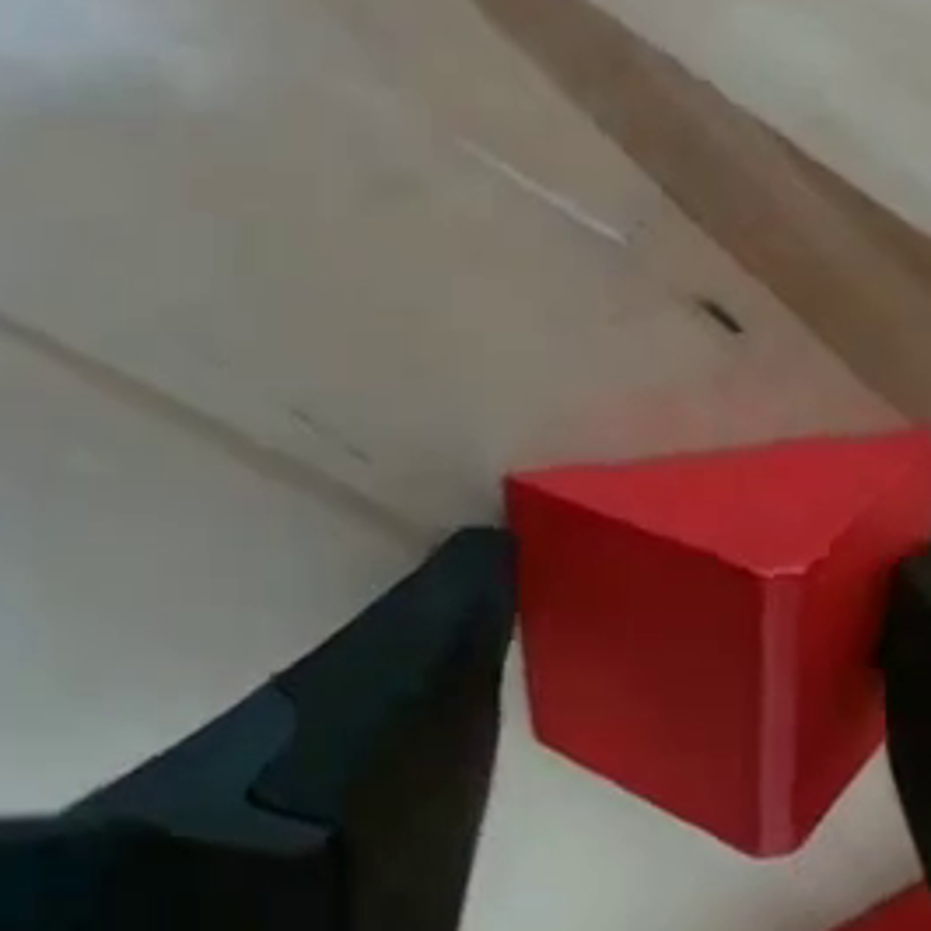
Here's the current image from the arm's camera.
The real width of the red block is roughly 31mm.
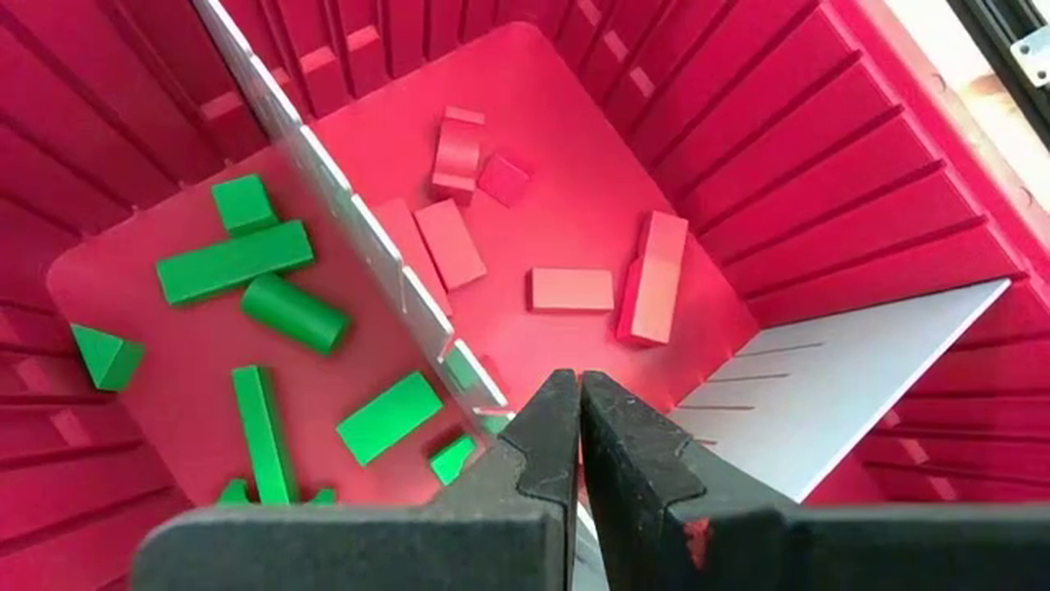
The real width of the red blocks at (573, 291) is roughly 30mm.
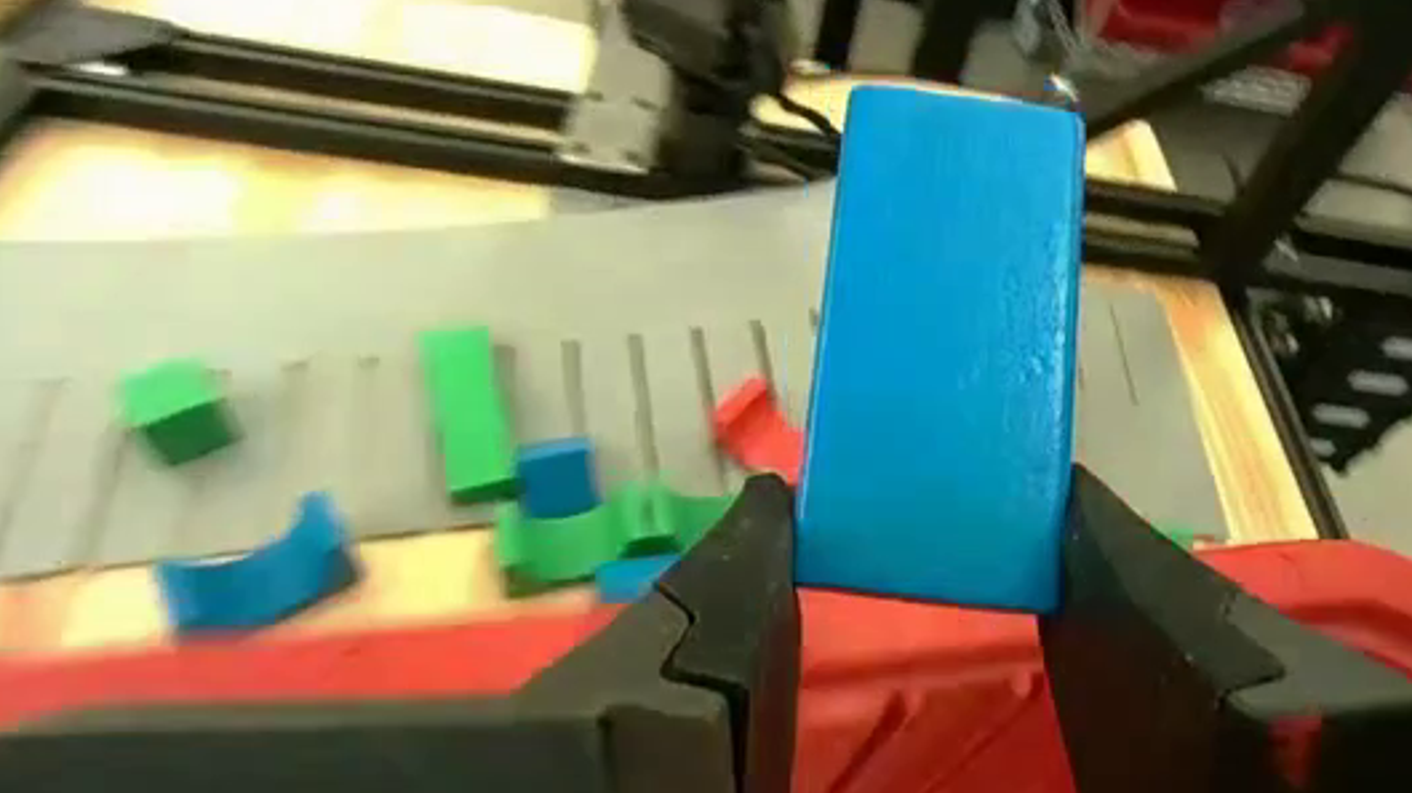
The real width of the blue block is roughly 30mm.
